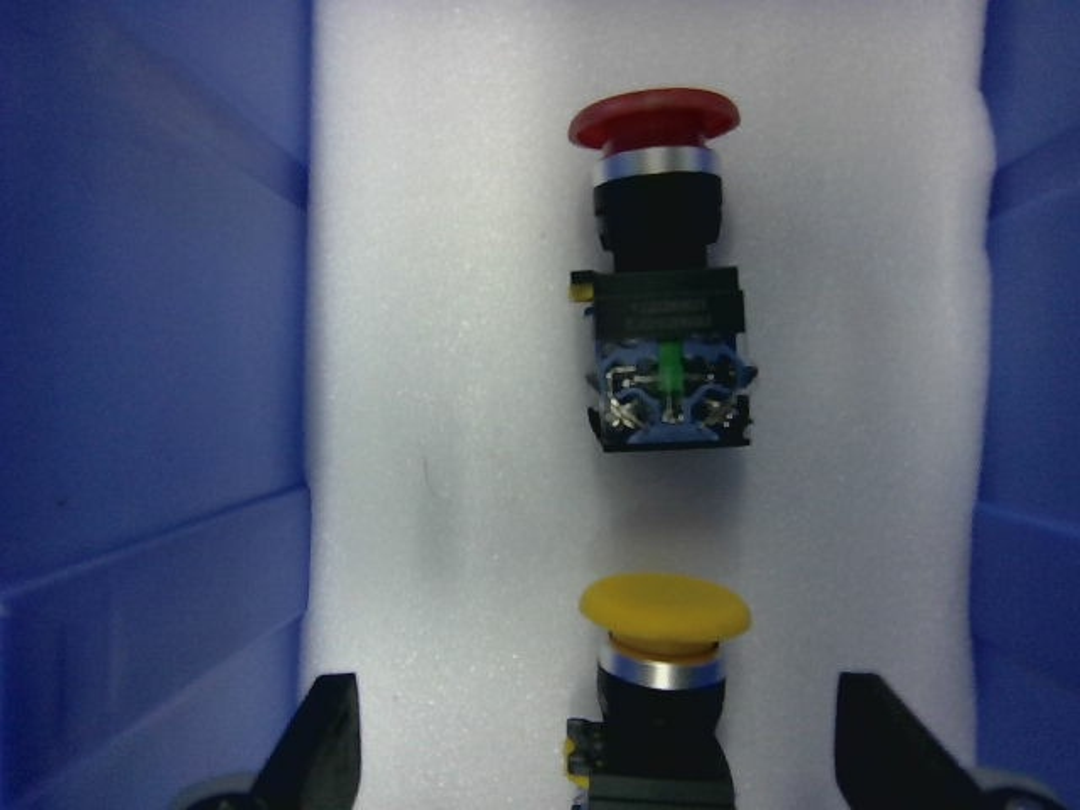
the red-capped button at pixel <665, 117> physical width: 0.012 metres
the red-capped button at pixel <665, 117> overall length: 0.036 metres
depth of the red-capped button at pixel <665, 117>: 0.166 metres
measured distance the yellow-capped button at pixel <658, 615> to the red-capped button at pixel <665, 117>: 0.109 metres
